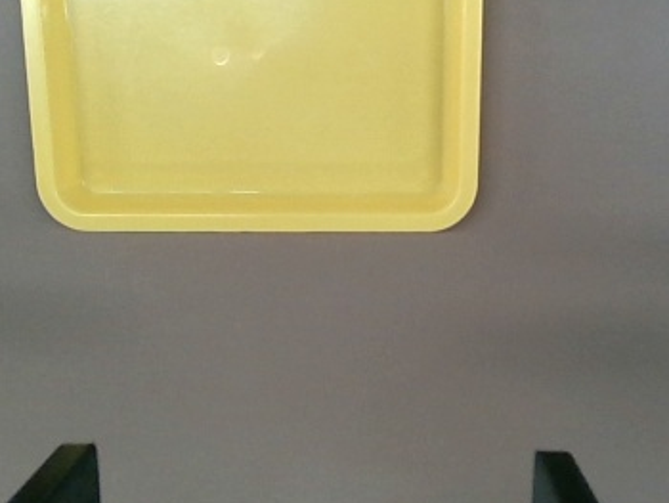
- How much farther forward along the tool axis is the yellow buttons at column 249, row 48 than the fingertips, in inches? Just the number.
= 16.6
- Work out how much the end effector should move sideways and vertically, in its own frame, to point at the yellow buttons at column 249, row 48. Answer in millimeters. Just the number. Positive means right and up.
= (-79, 123)
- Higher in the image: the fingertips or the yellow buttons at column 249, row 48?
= the yellow buttons at column 249, row 48
